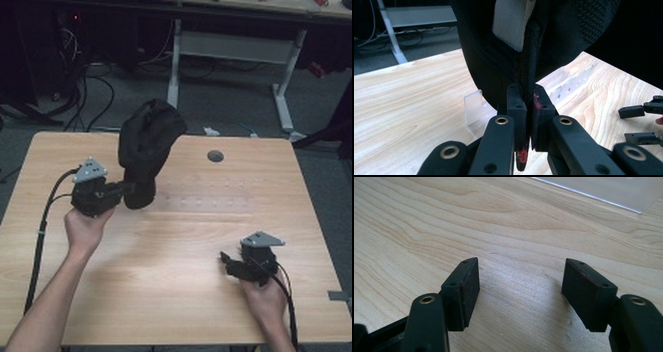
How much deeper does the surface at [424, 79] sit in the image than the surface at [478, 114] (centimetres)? Around 6.6 centimetres
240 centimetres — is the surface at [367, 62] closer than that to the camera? Yes
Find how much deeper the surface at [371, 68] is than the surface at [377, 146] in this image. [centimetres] Around 106.0 centimetres
